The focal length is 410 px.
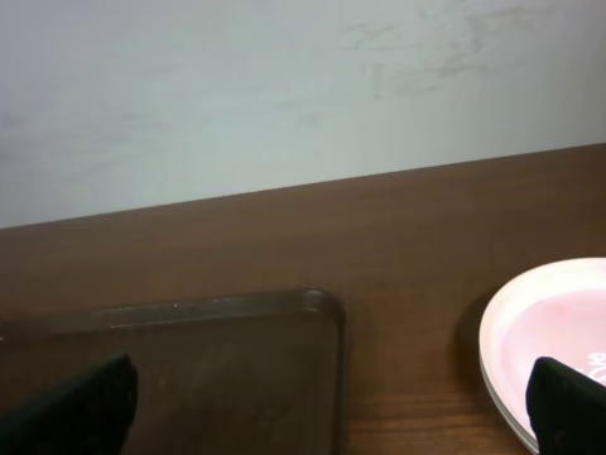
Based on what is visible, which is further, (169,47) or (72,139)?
(72,139)

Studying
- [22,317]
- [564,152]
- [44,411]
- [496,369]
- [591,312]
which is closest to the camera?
[44,411]

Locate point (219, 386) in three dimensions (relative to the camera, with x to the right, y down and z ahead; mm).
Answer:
(-64, 123, 322)

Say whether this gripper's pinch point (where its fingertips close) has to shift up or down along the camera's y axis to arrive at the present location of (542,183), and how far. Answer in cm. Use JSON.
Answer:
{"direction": "up", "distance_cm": 8.8}

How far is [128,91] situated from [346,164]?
33.2 cm

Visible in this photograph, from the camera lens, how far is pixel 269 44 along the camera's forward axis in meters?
0.545

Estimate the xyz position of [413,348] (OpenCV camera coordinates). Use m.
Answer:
(0.086, 0.093, 0.312)

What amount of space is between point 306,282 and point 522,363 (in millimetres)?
210

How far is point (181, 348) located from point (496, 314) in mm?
266

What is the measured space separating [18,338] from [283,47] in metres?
0.455

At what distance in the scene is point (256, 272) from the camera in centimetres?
45.4

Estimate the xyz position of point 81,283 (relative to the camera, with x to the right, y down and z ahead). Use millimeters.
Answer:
(-271, 69, 519)

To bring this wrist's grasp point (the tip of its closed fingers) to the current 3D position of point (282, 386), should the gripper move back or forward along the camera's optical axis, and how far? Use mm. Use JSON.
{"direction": "forward", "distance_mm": 213}

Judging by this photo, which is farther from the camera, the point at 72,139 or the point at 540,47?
the point at 72,139

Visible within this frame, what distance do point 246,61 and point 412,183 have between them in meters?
0.280

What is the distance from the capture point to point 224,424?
11.47 inches

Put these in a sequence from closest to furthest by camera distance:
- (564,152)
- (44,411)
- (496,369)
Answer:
1. (44,411)
2. (496,369)
3. (564,152)

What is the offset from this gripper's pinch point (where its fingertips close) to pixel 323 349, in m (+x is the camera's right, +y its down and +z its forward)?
(0.011, 0.064, 0.235)

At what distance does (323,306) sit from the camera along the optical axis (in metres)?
0.371

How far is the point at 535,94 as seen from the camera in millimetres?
528

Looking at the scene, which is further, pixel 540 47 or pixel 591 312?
pixel 540 47

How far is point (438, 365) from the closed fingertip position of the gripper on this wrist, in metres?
0.229

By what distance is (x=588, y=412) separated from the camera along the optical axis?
6.9 cm

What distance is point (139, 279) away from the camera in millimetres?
497

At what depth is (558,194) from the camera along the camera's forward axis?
1.485ft

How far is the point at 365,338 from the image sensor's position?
333 millimetres

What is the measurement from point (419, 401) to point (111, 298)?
35.5cm
